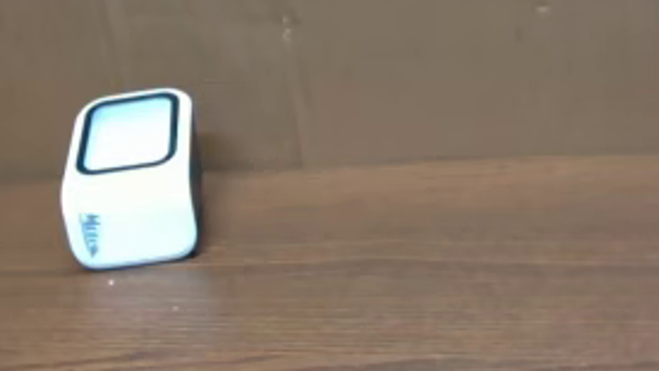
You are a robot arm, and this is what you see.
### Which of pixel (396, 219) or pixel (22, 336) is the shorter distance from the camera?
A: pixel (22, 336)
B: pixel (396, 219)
A: pixel (22, 336)

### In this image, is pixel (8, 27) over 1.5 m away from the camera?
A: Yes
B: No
B: No

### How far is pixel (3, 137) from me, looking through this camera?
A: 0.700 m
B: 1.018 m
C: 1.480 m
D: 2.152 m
A: 0.700 m

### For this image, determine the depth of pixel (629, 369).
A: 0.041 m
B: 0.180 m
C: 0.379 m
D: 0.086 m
C: 0.379 m

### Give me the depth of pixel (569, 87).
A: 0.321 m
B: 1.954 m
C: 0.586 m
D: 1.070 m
C: 0.586 m

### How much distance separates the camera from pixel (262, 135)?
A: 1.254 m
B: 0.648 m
B: 0.648 m

